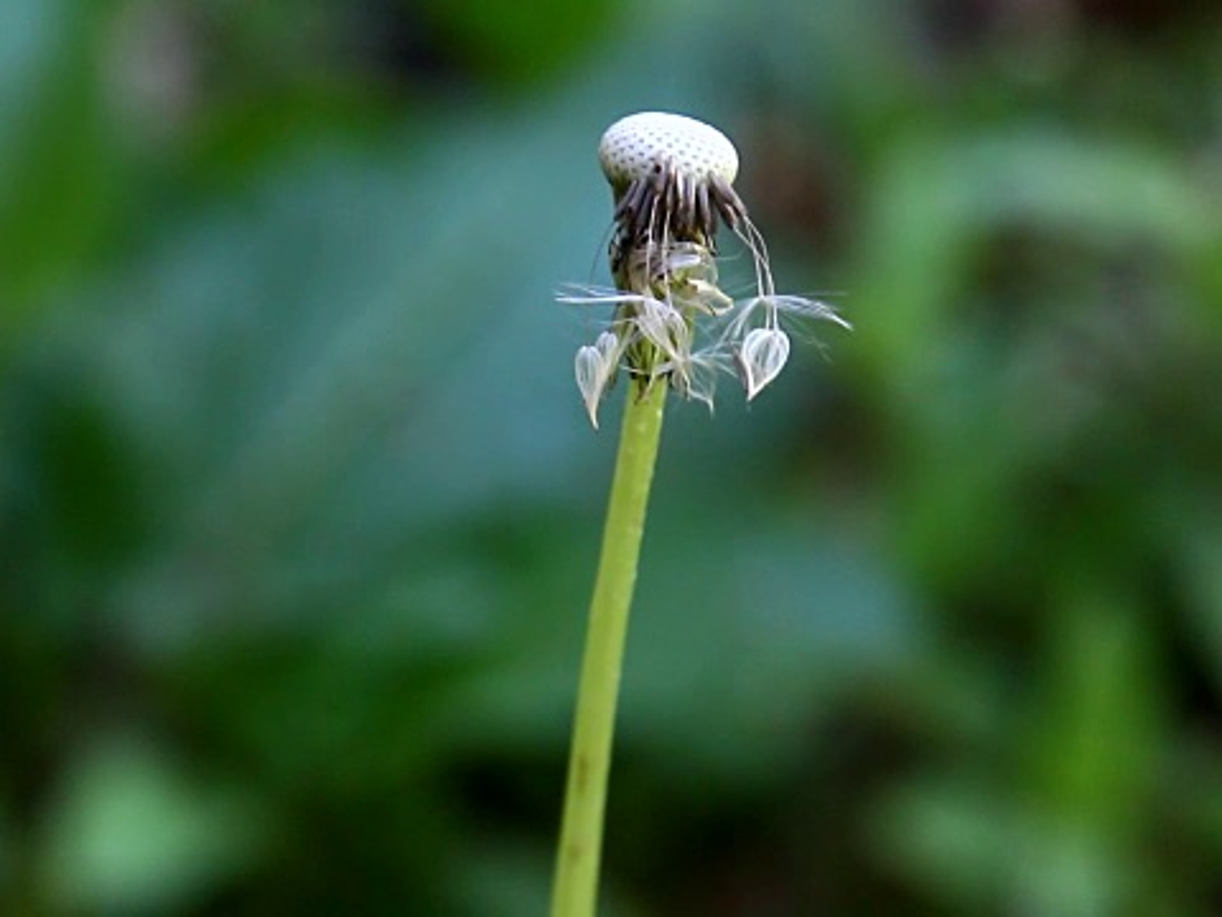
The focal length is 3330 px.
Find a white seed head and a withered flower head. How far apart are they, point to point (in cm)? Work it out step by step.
White seed head: at (665, 146), depth ≈ 23.8 cm
Withered flower head: at (681, 268), depth ≈ 24.5 cm
Gap in the image plane ≈ 0.8 cm
Depth gap = 24.5 - 23.8 = 0.7 cm
Total distance = √(gap in the image plane² + depth gap²) = √(0.8² + 0.7²) = 1.1 cm
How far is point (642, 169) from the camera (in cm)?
23.7
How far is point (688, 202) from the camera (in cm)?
24.2
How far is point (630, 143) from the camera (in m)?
0.24
